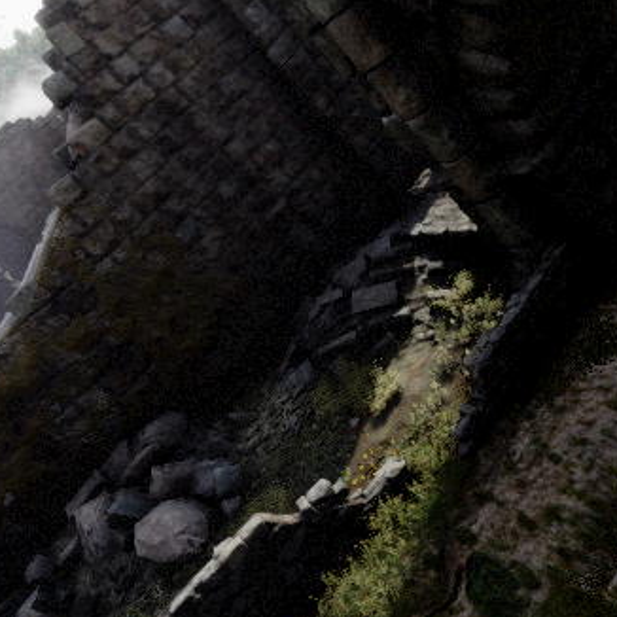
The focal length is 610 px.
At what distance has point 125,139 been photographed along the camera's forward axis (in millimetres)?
9790

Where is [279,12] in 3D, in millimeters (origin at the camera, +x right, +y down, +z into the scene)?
(-493, -5060, 9886)

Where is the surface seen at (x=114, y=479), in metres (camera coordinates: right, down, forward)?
(-2.73, 2.40, 9.87)

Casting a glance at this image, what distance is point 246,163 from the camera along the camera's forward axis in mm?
10457

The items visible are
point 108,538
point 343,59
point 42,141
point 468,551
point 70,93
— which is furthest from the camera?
point 42,141

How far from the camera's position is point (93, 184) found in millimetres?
9752

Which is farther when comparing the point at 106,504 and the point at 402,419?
the point at 106,504

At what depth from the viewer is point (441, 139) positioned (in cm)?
607

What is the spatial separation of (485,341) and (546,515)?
1.73 meters

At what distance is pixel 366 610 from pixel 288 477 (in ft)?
9.37

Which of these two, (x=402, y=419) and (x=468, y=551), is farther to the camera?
(x=402, y=419)

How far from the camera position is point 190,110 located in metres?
10.0

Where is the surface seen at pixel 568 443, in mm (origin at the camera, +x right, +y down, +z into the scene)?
(2169, 1104, 4954)

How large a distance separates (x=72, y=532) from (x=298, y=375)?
364 cm

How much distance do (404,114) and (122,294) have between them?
5.84m

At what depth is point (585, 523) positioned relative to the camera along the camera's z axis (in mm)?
4355

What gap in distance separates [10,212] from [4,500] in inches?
800

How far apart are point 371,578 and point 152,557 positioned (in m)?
3.66

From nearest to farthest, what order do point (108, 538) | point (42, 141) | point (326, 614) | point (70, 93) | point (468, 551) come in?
point (468, 551) < point (326, 614) < point (108, 538) < point (70, 93) < point (42, 141)

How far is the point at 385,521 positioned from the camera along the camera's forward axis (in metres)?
5.77

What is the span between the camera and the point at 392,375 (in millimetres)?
7928

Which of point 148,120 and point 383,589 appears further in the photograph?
point 148,120

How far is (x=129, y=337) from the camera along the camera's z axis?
401 inches
